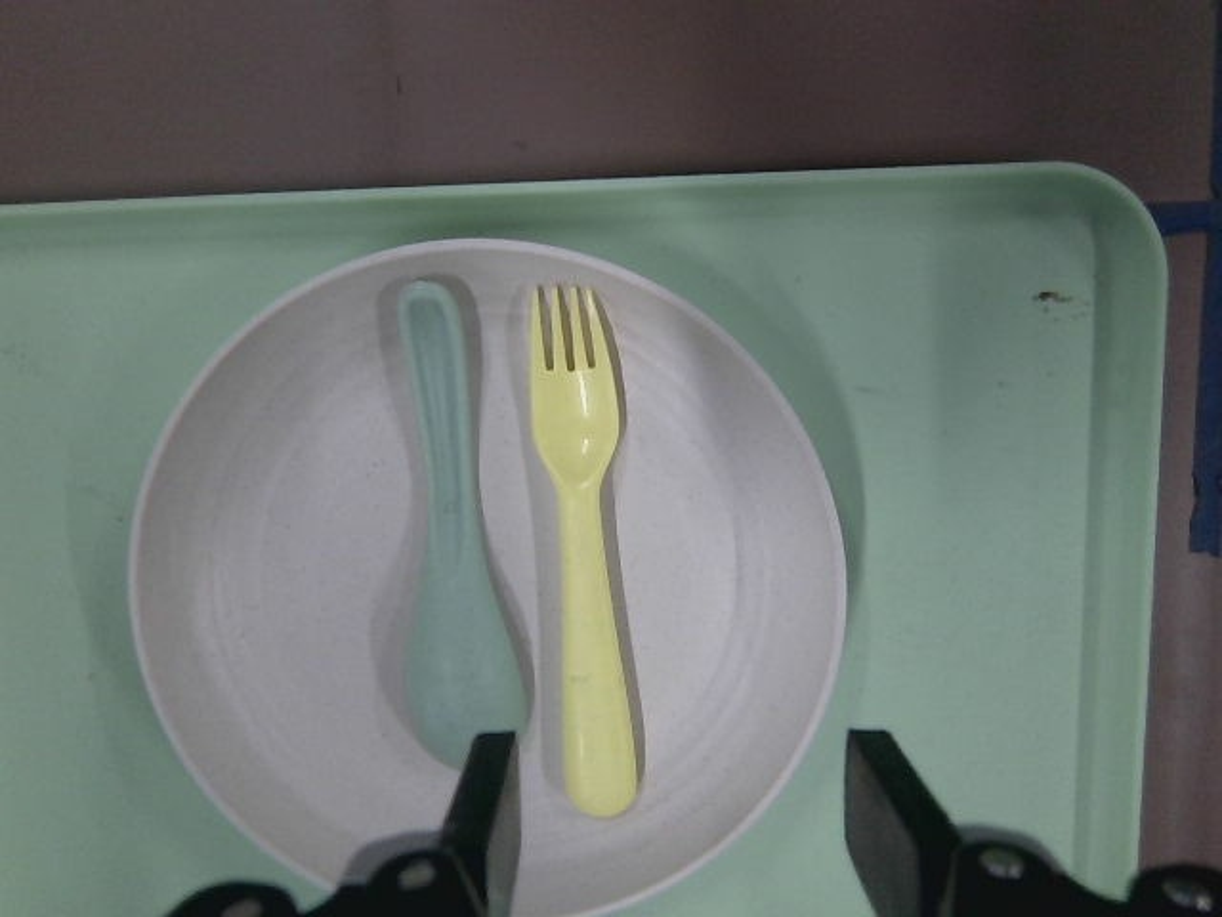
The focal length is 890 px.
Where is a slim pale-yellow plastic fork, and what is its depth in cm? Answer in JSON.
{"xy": [575, 400], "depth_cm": 24.9}
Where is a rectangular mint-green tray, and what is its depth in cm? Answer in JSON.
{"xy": [965, 316], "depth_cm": 26.3}
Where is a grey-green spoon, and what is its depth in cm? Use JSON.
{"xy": [464, 669], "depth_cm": 27.1}
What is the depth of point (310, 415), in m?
0.258
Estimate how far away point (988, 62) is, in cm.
25.2
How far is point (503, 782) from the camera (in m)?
0.137
